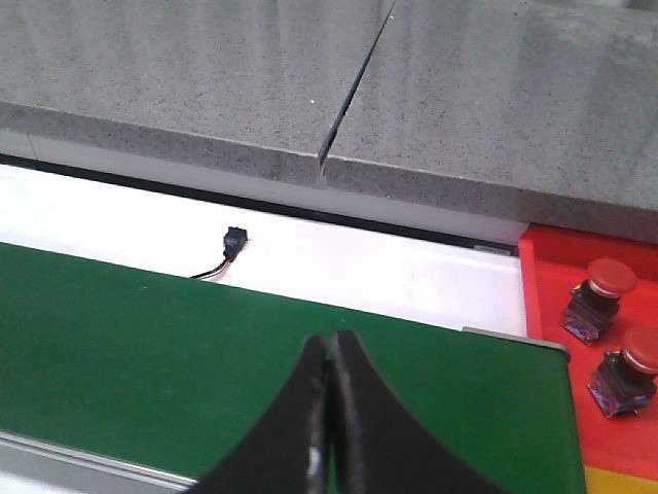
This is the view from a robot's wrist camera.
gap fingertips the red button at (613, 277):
38.5cm
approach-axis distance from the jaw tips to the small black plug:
40.5cm
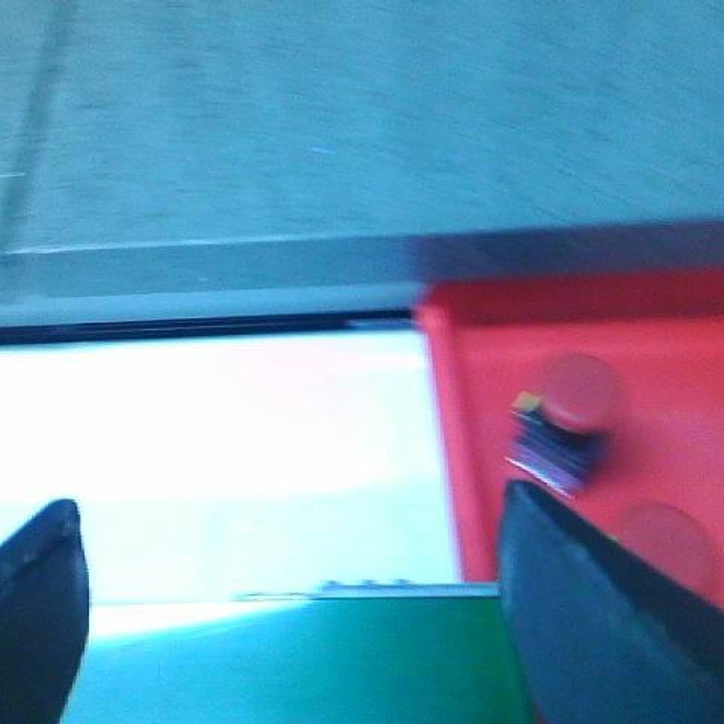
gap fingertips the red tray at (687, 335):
37.9cm
